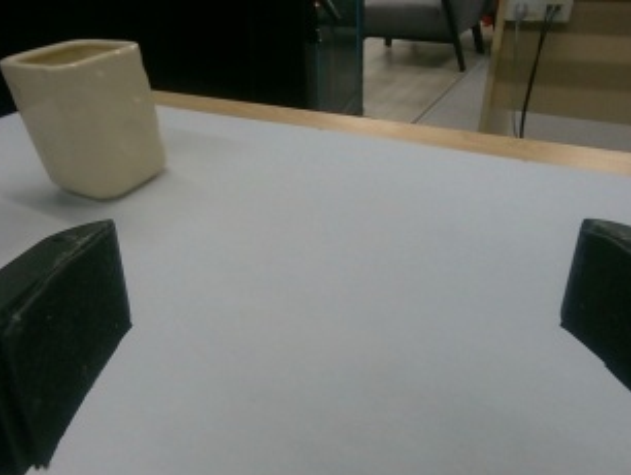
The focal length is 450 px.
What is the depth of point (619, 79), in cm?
130.1
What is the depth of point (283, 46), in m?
1.500
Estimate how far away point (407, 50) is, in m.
3.645
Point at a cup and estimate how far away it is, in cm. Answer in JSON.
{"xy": [77, 83], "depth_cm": 31.3}
